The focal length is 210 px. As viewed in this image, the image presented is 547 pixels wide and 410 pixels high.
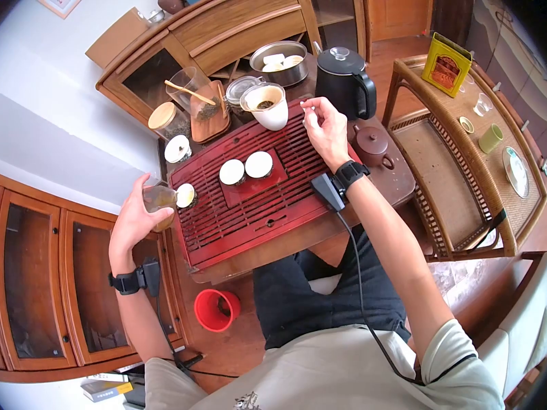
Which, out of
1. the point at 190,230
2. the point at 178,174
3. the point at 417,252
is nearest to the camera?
the point at 417,252

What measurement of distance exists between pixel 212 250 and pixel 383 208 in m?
0.34

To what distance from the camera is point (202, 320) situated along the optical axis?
2.899 ft

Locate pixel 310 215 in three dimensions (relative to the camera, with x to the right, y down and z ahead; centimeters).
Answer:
(6.9, 1.8, 38.6)

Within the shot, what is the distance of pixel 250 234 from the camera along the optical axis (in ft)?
1.34

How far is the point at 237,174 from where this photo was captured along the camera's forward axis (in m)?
0.40

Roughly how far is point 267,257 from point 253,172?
0.18 metres

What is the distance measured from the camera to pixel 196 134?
1.831 feet

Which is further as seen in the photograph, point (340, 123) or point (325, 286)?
point (325, 286)

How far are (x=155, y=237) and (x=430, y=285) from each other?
52.22 inches

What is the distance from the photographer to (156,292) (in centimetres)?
30.9

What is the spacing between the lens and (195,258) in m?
0.43

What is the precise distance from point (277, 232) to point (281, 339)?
0.28 m

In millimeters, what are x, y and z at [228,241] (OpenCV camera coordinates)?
(-92, 74, 420)

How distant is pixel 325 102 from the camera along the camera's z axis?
31.4 centimetres

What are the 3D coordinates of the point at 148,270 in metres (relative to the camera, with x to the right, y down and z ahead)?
(-0.217, 0.113, 0.306)

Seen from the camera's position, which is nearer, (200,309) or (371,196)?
(371,196)

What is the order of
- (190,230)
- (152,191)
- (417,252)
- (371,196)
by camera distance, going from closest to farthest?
(417,252) → (371,196) → (152,191) → (190,230)

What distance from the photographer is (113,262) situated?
25.2 cm

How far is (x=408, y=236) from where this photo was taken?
10.87 inches

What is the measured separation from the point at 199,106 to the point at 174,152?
0.17 m

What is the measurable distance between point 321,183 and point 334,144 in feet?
0.23

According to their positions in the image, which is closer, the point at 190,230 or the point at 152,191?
the point at 152,191
